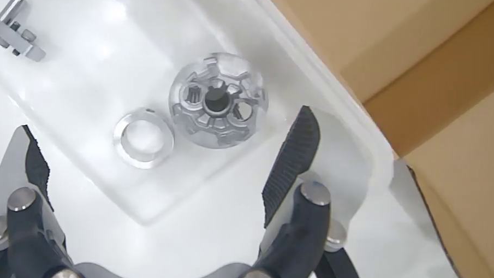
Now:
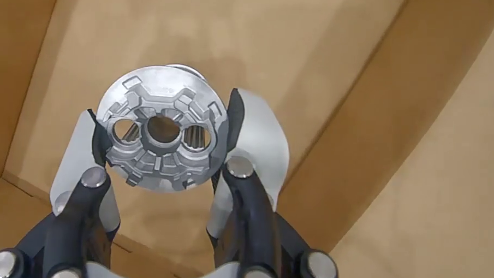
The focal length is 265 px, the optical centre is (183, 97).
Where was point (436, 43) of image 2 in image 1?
out of view
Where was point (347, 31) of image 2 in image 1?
out of view
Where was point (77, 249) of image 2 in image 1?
on the gripper
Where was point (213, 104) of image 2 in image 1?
moved
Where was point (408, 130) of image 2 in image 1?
out of view
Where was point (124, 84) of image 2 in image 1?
moved
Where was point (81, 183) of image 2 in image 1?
on the gripper
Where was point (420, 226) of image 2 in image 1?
out of view
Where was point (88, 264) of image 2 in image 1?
on the gripper
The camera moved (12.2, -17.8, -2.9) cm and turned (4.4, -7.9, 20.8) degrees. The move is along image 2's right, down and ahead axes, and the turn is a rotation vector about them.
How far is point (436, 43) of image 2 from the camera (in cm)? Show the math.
Match in image 1: out of view, so can't triangulate
Depth by eye ≈ 11.5 cm
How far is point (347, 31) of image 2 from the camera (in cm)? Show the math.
Match in image 1: out of view, so can't triangulate
Depth by eye ≈ 15.1 cm
